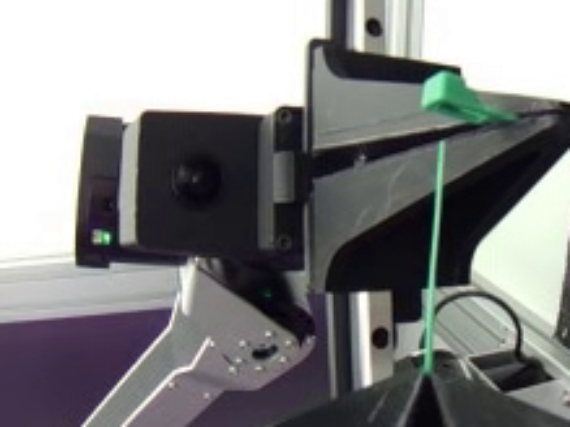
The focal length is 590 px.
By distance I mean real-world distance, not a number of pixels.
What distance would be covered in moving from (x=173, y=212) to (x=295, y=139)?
0.04 meters

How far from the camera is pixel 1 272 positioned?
72.1 centimetres

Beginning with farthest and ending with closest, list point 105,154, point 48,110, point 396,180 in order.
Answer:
1. point 48,110
2. point 105,154
3. point 396,180

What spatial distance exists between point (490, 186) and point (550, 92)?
39.5 cm

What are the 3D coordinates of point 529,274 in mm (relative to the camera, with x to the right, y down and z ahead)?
(226, 58, 516)

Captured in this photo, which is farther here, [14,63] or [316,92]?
[14,63]

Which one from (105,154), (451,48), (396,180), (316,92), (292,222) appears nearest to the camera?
(396,180)

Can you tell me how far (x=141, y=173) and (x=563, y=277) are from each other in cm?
40.4

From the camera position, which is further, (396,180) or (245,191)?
(245,191)

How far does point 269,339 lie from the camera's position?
0.924 feet

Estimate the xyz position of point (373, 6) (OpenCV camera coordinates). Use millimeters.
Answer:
(27, -69, 187)

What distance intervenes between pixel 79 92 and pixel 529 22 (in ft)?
1.77

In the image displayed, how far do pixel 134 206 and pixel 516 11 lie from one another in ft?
1.53

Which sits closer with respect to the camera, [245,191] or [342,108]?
[342,108]

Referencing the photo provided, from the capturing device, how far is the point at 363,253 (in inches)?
6.24

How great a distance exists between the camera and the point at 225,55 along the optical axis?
74.4 centimetres

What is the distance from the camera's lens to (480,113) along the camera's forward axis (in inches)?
4.26

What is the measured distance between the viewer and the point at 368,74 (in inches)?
6.53

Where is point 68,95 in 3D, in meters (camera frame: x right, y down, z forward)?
(-0.284, -0.149, 0.720)

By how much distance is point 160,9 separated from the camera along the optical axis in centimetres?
71.1

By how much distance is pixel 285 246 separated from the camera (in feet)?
0.61

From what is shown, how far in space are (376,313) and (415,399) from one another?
0.10 m

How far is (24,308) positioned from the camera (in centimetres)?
73.3
